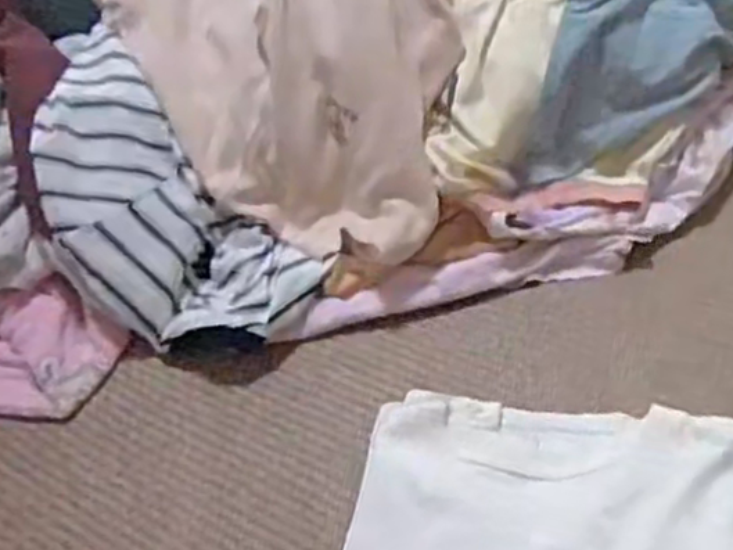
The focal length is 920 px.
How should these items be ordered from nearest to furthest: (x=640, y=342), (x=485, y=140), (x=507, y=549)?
(x=507, y=549) < (x=640, y=342) < (x=485, y=140)

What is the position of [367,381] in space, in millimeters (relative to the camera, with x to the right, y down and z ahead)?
(3, 80, 698)

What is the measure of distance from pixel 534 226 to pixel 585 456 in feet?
0.694

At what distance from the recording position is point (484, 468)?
1.972 ft

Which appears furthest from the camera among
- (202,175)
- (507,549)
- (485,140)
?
(202,175)

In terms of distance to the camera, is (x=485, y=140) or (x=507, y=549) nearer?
(x=507, y=549)

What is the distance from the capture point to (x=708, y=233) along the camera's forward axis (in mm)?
719

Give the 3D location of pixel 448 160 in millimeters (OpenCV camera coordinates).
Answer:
(65, -89, 712)

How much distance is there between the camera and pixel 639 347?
0.648 meters

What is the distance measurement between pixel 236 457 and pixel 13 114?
0.352 meters

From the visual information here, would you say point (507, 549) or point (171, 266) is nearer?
point (507, 549)

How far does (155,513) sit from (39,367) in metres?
0.167

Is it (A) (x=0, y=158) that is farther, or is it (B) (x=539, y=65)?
(A) (x=0, y=158)

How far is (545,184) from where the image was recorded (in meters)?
0.732

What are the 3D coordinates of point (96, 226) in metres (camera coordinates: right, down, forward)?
(-0.205, -0.037, 0.760)

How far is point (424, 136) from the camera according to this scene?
2.364 feet

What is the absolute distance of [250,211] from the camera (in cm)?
77.7

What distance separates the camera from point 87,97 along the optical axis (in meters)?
0.791

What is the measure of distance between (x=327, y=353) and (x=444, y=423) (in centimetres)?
13.2

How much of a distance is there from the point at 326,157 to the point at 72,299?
0.235 meters

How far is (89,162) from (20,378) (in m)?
0.175

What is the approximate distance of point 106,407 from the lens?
74.4 cm

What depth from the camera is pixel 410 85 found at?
72.4cm
